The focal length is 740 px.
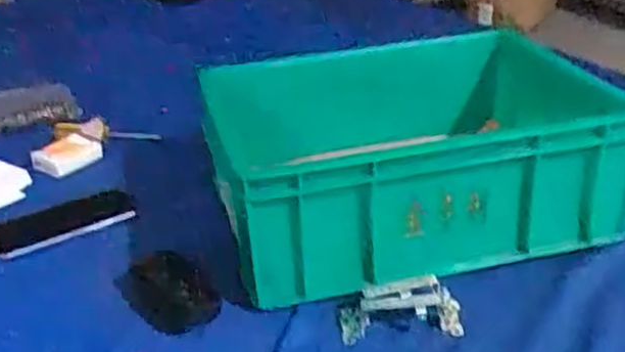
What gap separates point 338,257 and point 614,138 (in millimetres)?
290

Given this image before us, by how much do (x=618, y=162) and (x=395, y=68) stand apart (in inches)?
12.15

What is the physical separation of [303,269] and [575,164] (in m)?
0.284

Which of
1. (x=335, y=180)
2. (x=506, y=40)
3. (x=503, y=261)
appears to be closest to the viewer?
(x=335, y=180)

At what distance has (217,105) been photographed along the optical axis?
3.210 feet

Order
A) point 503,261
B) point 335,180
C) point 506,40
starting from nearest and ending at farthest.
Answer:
1. point 335,180
2. point 503,261
3. point 506,40

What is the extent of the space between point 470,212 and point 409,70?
0.288 m

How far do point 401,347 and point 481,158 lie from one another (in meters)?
0.186

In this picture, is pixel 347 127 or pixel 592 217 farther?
pixel 347 127

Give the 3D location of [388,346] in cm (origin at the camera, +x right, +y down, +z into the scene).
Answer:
(6.7, 14.9, 65.8)

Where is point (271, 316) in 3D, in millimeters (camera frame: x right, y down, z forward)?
(-39, 131, 699)

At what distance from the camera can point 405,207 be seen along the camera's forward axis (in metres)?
0.698

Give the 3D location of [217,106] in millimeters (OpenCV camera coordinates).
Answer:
(-126, -91, 979)

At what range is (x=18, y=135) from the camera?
1065mm

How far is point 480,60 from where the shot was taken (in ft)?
3.125

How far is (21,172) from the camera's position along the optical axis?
0.956 m

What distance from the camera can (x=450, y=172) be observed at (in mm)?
688

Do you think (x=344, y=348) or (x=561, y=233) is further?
(x=561, y=233)

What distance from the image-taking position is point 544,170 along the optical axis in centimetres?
72.6

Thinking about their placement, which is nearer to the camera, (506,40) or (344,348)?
(344,348)

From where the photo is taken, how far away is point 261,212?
0.663 m

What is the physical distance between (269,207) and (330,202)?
56 millimetres

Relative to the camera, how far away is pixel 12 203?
2.994 ft
